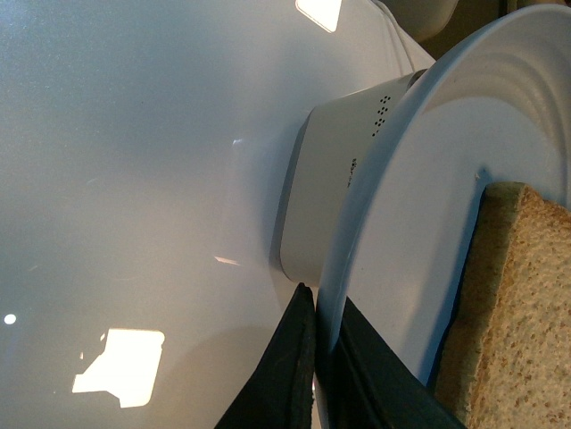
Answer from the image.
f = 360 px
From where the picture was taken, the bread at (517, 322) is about 138 millimetres away.
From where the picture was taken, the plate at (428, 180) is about 129 millimetres away.
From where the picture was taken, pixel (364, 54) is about 567 millimetres away.
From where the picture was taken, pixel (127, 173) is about 357 millimetres away.
